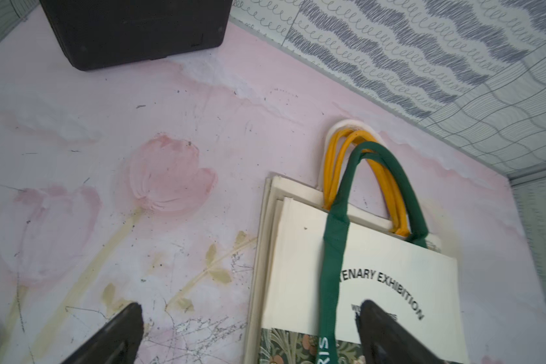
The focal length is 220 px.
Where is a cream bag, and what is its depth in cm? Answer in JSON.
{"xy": [383, 257], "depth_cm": 33.5}
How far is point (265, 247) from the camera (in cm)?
31.0
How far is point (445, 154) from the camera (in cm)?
55.8
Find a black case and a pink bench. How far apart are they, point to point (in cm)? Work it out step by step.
Black case: pixel (135, 30), depth ≈ 28.1 cm
Pink bench: pixel (111, 119), depth ≈ 29.2 cm
Offset in the image plane ≈ 10.9 cm
Depth offset = 29.2 − 28.1 = 1.1 cm
Distance = √(offset in the image plane² + depth offset²) = √(10.9² + 1.1²) = 11.0 cm
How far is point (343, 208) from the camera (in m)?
0.32
